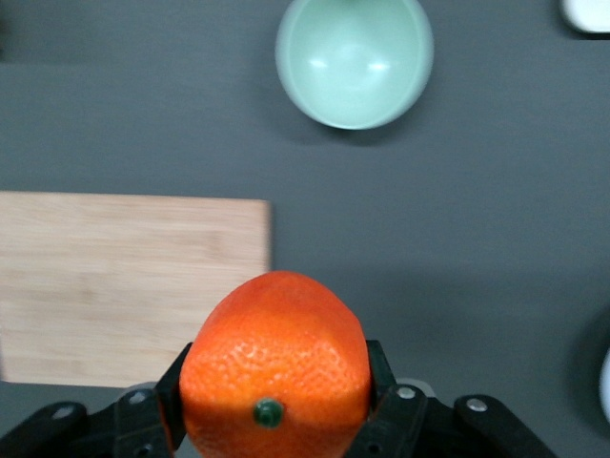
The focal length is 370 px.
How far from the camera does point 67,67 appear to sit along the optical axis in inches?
15.60

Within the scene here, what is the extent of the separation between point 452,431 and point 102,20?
0.474m

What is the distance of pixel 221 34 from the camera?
387 mm

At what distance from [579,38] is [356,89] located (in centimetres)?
23.6

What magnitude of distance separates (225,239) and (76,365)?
0.823ft

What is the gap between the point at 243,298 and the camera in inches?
5.54

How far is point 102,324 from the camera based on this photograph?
43.9cm

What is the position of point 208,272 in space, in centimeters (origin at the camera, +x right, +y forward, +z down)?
(-11.4, 42.2, 4.5)

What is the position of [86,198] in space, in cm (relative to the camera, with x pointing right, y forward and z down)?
(-24.8, 41.1, -3.8)

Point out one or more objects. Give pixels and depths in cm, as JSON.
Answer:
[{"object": "orange", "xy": [275, 368], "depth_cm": 11.6}]

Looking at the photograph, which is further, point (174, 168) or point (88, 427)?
point (174, 168)

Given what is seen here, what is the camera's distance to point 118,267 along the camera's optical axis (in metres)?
0.424

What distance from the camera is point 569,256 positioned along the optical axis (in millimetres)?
423

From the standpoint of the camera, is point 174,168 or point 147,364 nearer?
point 174,168

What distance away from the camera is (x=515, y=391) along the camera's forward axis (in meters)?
0.458

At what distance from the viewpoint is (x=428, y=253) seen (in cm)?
42.6

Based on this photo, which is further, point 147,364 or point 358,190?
point 147,364

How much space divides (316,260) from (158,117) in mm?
237
